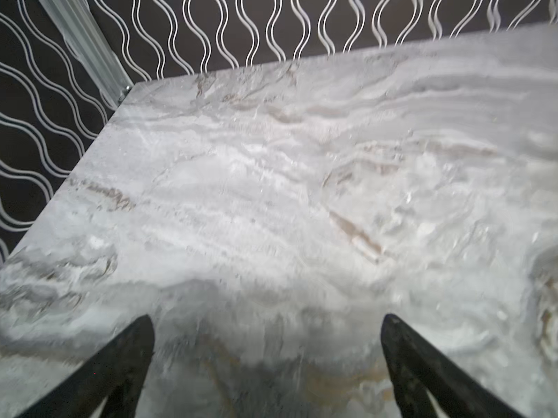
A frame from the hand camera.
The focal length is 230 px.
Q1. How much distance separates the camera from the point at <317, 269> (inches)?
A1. approx. 6.3 inches

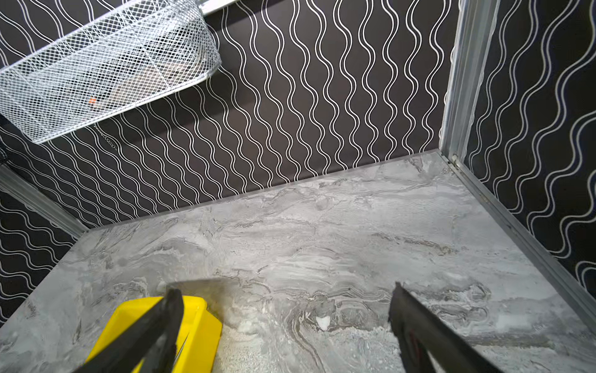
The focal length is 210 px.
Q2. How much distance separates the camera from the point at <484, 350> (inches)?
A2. approx. 9.5 inches

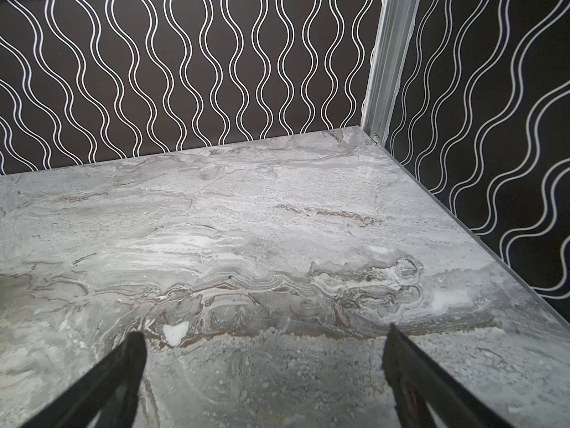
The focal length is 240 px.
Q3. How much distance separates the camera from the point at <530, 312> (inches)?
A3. approx. 8.0 inches

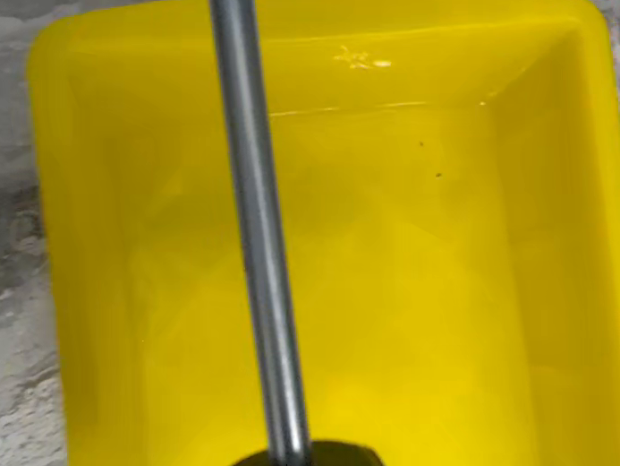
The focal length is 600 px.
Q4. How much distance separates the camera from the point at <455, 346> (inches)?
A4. approx. 9.7 inches

